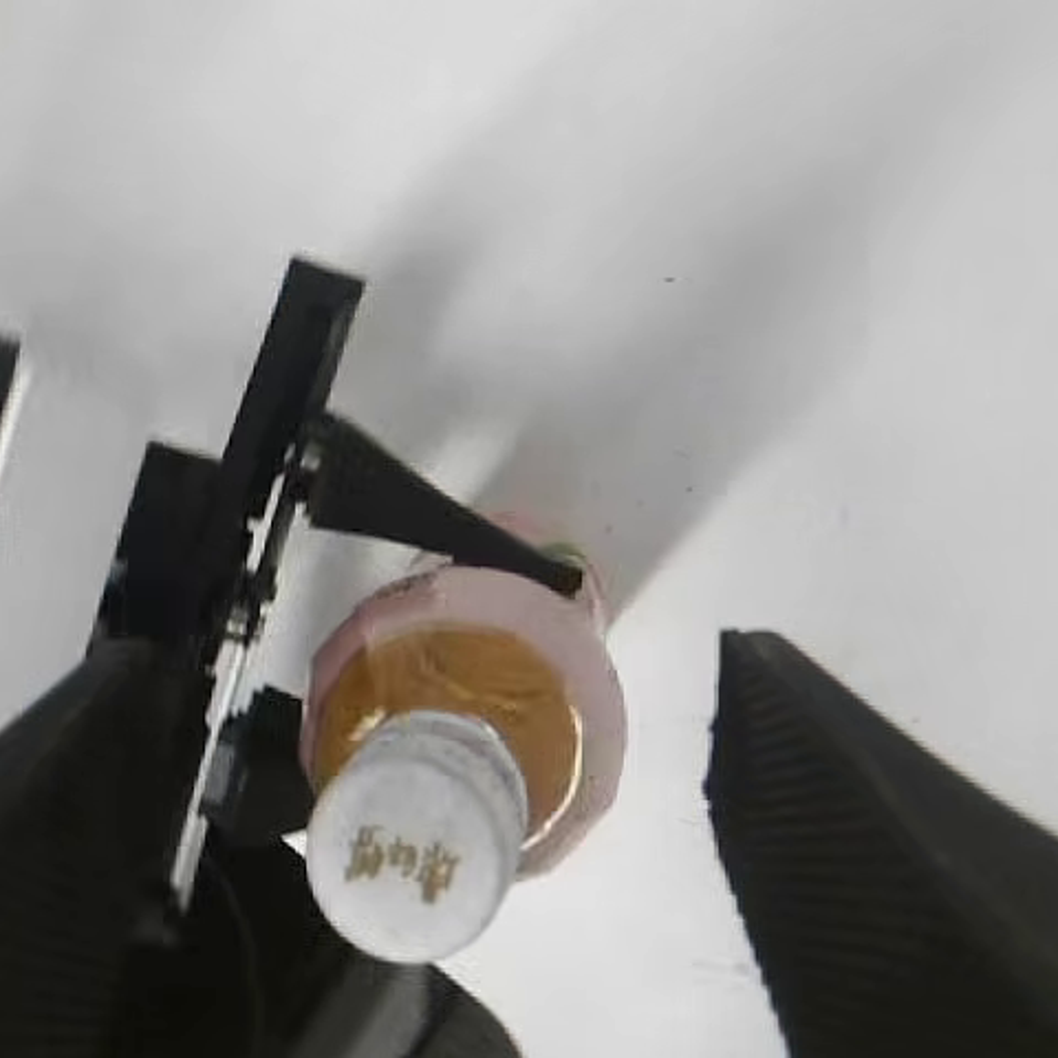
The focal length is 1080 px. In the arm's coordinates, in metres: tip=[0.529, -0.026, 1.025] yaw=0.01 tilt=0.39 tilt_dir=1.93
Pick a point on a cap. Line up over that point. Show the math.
Cap: pixel (413, 854)
Spot straight below the gripper: (493, 597)
Offset right in the image ≈ -0.007 m
Offset up in the image ≈ -0.027 m
Image right, in the arm's axes = (cos(yaw), sin(yaw)) = (cos(0.01), sin(0.01)) = (1.000, 0.010)
Image up, in the arm's axes = (-sin(yaw), cos(yaw)) = (-0.010, 1.000)
Move = offset right × image right + offset up × image up = -0.007 × (1.000, 0.010) + (-0.027) × (-0.010, 1.000) = (-0.007, -0.027) m
Goal = tip + move = (0.529, -0.026) + (-0.007, -0.027) = (0.522, -0.053) m
Length of the move = √((-0.007)² + (-0.027)²) = 0.028 m
Already lined up (within 0.02 m)? 0.028 ≥ 0.02, so no
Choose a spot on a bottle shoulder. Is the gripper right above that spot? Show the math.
Bottle shoulder: pixel (490, 693)
Spot straight below the gripper: (493, 597)
Offset right in the image ≈ 0.001 m
Offset up in the image ≈ -0.015 m
Image right, in the arm's axes = (cos(yaw), sin(yaw)) = (cos(0.01), sin(0.01)) = (1.000, 0.010)
Image up, in the arm's axes = (-sin(yaw), cos(yaw)) = (-0.010, 1.000)
Move = offset right × image right + offset up × image up = 0.001 × (1.000, 0.010) + (-0.015) × (-0.010, 1.000) = (0.001, -0.015) m
Goal = tip + move = (0.529, -0.026) + (0.001, -0.015) = (0.530, -0.041) m
Length of the move = √(0.001² + (-0.015)²) = 0.015 m
Lined up (within 0.02 m)? 0.015 < 0.02, so yes
